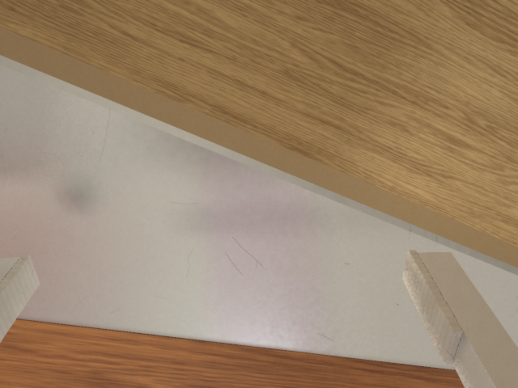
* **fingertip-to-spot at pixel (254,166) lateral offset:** Right 1.0 centimetres.
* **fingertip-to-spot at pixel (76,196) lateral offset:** Left 4.8 centimetres.
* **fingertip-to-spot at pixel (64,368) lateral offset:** Left 6.9 centimetres.
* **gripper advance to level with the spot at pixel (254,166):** 2.5 centimetres.
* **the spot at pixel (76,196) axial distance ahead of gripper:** 2.4 centimetres.
